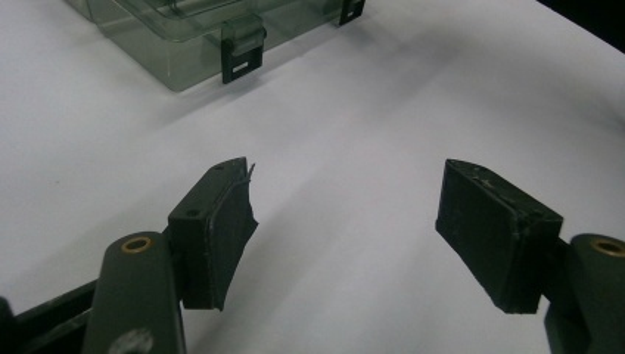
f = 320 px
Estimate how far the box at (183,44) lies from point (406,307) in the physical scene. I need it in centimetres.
About 15.0 cm.
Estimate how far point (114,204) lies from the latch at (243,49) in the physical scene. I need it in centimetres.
About 9.4 cm.
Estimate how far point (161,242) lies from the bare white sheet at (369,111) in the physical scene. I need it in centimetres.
About 16.0 cm.
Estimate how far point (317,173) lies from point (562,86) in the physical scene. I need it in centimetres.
About 28.6 cm.
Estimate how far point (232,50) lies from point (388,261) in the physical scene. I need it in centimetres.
About 12.5 cm.
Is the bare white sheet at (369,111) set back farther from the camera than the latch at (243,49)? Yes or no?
Yes.
